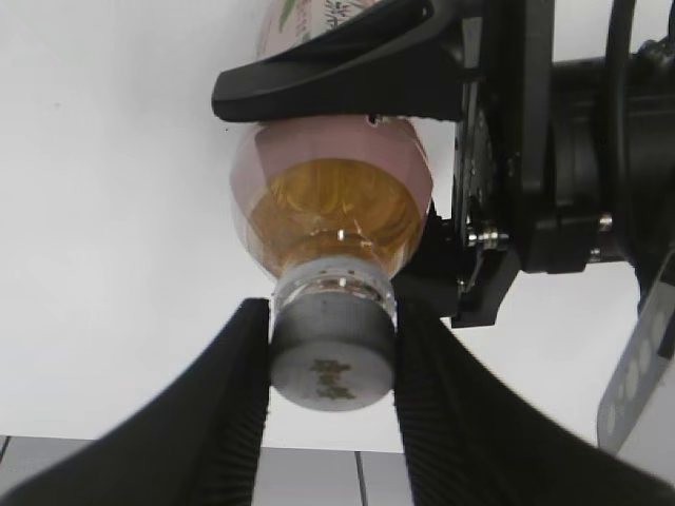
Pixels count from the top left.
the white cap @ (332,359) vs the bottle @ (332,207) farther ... The bottle
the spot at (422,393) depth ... 9.1 centimeters
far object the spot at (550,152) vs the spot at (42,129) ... The spot at (42,129)
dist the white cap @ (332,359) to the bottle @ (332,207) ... 4.3 centimeters
